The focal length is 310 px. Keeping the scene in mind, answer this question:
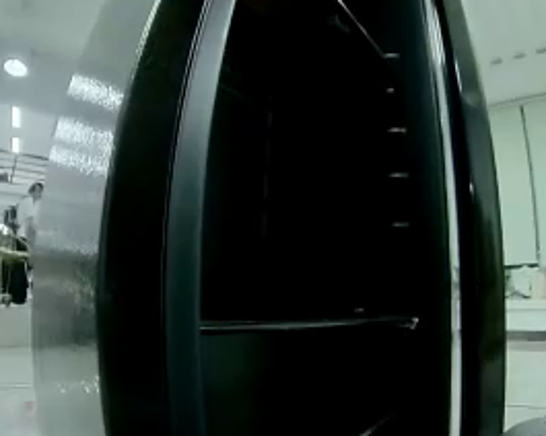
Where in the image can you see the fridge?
(303, 190)

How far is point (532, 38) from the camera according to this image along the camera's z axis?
2.44 metres

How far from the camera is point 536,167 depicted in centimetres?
264.2

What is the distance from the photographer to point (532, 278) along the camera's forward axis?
7.327ft

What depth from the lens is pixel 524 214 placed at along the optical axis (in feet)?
8.65

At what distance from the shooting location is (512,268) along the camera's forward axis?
102.02 inches

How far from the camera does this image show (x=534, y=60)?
2.64 meters
